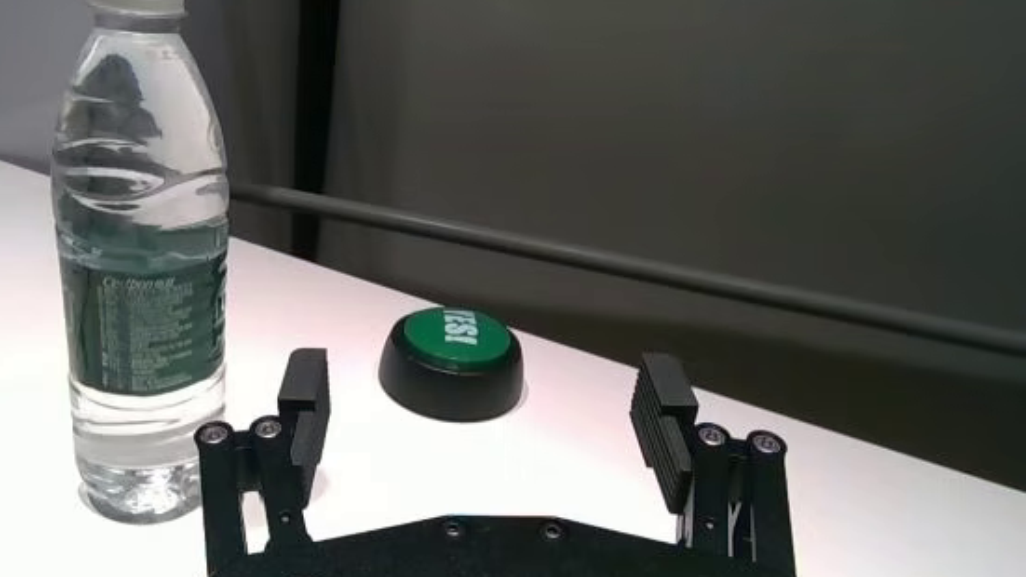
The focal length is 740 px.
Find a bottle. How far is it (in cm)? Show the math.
Pixel: (138, 170)
Edges: (56, 233), (228, 233)
Size in the image = 228 - 56 = 172 px
Actual size ~ 5.8 cm
Distance from the camera = focal length * actual size / size in the image = 740 * 5.8 / 172 = 25.0 cm
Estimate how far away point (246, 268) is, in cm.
53.9
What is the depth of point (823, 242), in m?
0.813
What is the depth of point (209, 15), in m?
0.713
